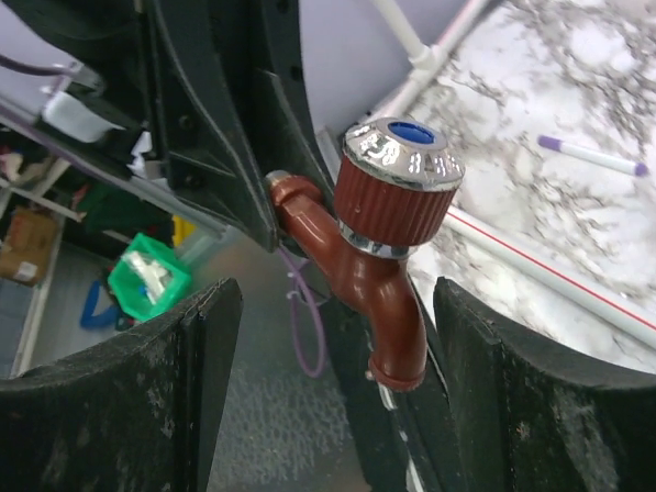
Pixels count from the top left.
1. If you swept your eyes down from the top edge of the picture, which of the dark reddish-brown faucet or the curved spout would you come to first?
the dark reddish-brown faucet
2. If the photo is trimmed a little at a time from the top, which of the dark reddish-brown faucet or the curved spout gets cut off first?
the dark reddish-brown faucet
